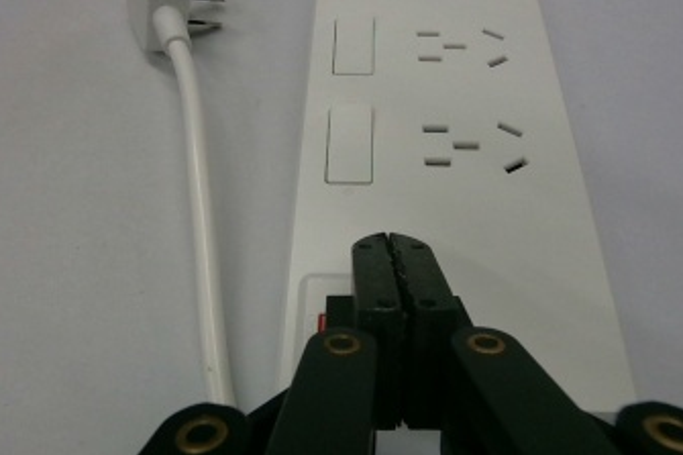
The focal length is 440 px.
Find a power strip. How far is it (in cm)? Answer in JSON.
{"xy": [439, 162], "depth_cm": 13.3}
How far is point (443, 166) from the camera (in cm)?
13.2
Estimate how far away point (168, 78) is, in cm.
18.3
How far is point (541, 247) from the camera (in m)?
0.120
